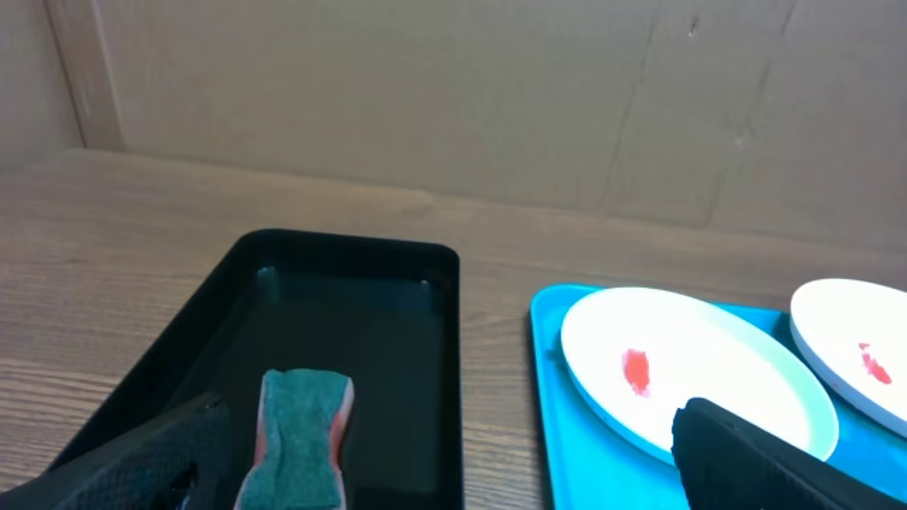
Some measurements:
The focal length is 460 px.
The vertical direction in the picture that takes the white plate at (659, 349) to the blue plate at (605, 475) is down.
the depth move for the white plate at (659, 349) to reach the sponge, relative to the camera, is closer
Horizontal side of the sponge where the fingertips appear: right
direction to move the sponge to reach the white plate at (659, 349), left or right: right
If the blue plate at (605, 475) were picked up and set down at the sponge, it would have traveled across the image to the left.
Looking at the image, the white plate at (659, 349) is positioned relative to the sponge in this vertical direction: up.
